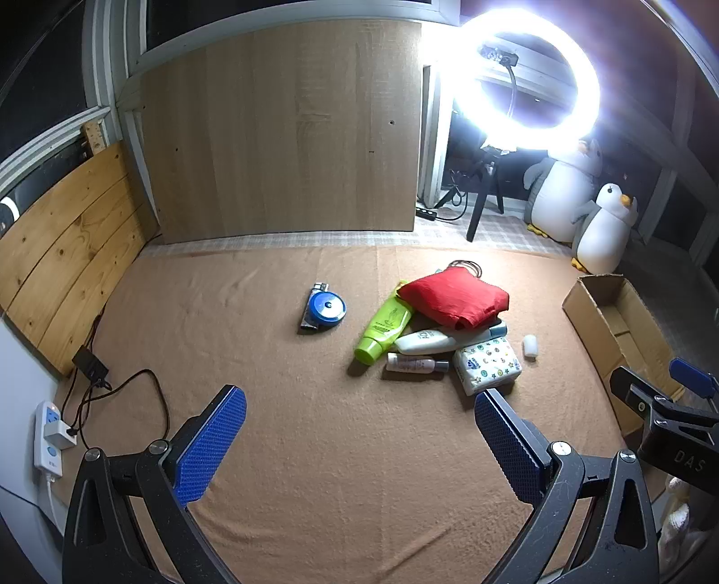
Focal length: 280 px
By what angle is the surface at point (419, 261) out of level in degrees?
0°

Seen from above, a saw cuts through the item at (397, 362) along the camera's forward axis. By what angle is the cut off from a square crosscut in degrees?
9°

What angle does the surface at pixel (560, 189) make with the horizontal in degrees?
73°

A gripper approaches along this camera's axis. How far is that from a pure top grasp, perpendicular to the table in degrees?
45°

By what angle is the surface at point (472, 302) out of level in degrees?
10°

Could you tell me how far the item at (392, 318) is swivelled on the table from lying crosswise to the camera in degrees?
59°

